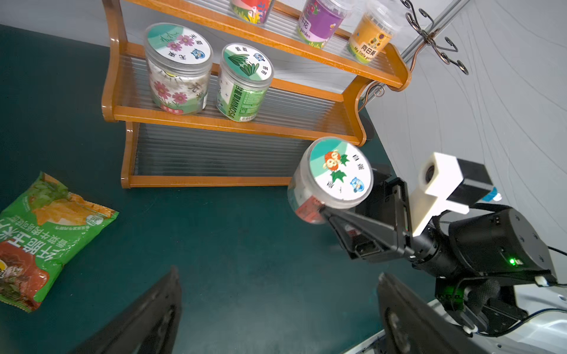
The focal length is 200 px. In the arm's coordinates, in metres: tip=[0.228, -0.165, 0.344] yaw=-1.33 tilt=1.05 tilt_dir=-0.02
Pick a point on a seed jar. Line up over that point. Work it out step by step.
Seed jar: at (178, 50)
Spot straight below the gripper: (206, 291)
Gap right in the picture ≈ -0.102 m
Gap up in the picture ≈ 0.250 m
Picture right, in the arm's axes = (cos(yaw), sin(yaw)) = (cos(-1.33), sin(-1.33)) = (0.238, -0.971)
Picture up, in the arm's axes = (-sin(yaw), cos(yaw)) = (0.971, 0.238)
Move = gap right * picture right + gap up * picture up = -0.102 * (0.238, -0.971) + 0.250 * (0.971, 0.238) = (0.218, 0.159) m
Goal = tip + move = (0.228, -0.165) + (0.218, 0.159) = (0.446, -0.006) m
Length of the move = sqrt(0.218^2 + 0.159^2) = 0.270 m
Already lined up (within 0.02 m)? 0.270 >= 0.02, so no
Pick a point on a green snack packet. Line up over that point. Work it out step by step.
Green snack packet: at (50, 223)
Spot straight below the gripper: (206, 291)
Gap right in the picture ≈ -0.231 m
Gap up in the picture ≈ 0.078 m
Picture right, in the arm's axes = (cos(yaw), sin(yaw)) = (cos(-1.33), sin(-1.33)) = (0.238, -0.971)
Picture up, in the arm's axes = (-sin(yaw), cos(yaw)) = (0.971, 0.238)
Move = gap right * picture right + gap up * picture up = -0.231 * (0.238, -0.971) + 0.078 * (0.971, 0.238) = (0.021, 0.243) m
Goal = tip + move = (0.228, -0.165) + (0.021, 0.243) = (0.249, 0.078) m
Length of the move = sqrt(0.021^2 + 0.243^2) = 0.244 m
Already lined up (within 0.02 m)? 0.244 >= 0.02, so no
